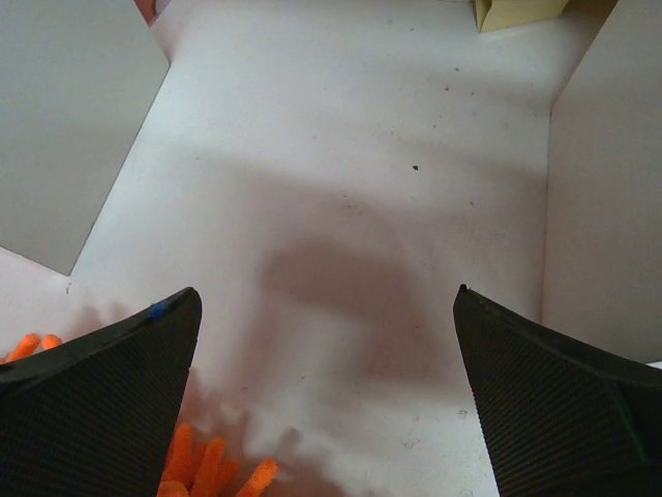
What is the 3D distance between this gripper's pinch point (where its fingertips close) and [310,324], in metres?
0.05

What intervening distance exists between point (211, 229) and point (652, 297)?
0.609 feet

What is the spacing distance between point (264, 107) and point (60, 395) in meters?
0.20

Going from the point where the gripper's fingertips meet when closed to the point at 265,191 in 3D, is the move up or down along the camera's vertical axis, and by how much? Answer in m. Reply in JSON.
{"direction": "up", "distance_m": 0.049}

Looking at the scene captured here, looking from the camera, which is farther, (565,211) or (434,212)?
(434,212)

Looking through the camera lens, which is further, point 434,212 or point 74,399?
point 434,212

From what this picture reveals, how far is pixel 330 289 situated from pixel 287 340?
3.2 centimetres

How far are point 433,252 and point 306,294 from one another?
0.07 m

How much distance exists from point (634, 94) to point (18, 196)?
248 millimetres

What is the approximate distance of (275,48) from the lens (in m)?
0.26

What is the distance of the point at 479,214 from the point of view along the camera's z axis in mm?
205

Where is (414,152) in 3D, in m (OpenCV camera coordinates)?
(0.045, -0.052, 0.222)

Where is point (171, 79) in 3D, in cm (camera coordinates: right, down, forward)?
(-10.3, -10.8, 25.9)

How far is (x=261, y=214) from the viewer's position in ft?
0.71

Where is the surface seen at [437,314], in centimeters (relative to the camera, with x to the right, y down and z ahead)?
(4.9, 3.1, 18.8)

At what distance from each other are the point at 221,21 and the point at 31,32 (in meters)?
0.13

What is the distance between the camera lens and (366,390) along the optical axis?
17.8 cm

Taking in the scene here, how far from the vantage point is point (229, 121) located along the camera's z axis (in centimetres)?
24.2

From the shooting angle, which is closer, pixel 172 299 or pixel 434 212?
pixel 172 299

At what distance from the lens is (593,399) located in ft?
0.23

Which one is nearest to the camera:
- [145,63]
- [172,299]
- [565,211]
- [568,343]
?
[568,343]

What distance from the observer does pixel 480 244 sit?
19.9 centimetres

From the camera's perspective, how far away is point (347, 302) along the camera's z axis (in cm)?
19.4

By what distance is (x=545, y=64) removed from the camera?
0.24 m

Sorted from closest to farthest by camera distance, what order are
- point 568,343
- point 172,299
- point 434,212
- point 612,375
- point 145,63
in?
1. point 612,375
2. point 568,343
3. point 172,299
4. point 434,212
5. point 145,63

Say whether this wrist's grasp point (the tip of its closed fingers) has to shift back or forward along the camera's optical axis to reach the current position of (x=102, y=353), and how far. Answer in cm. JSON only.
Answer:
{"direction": "back", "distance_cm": 6.2}

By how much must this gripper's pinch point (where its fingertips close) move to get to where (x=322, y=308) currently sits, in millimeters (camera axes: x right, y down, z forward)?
(-3, 11, 45)
